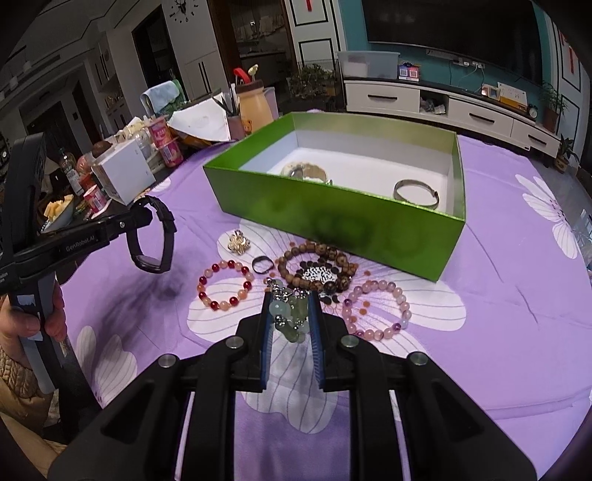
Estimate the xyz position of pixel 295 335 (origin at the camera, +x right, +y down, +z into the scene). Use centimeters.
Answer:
(0.1, 5.0, 11.5)

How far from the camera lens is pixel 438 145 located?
0.831 ft

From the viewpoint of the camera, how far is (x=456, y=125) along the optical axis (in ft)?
4.119

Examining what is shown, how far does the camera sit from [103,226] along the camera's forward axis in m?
0.126

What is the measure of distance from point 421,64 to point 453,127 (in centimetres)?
61.1

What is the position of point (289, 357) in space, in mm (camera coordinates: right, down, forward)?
(-3, 88, 156)

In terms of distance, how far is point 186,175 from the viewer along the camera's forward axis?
41.3cm

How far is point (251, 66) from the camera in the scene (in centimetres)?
246.0

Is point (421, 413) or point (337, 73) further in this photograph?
point (337, 73)

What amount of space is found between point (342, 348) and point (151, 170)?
611mm

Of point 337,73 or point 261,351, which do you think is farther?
point 337,73

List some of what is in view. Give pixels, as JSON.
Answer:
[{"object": "pale green bead bracelet", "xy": [291, 315]}]

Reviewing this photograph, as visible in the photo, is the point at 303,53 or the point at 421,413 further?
the point at 303,53

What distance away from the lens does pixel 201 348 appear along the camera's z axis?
169mm

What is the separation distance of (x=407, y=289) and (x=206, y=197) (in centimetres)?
30.6

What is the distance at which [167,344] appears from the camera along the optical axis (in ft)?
0.572

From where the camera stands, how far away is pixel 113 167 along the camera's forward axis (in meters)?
0.350

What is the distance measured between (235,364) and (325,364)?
0.031 meters
